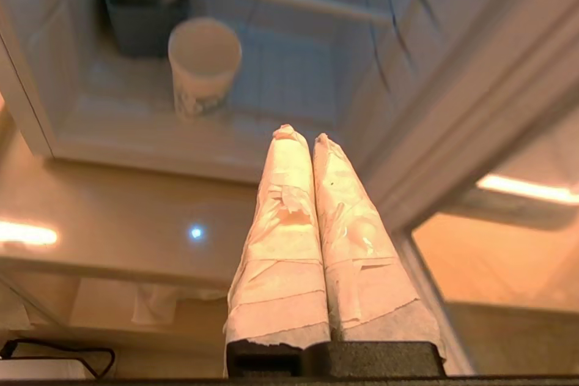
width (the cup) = 0.065 meters
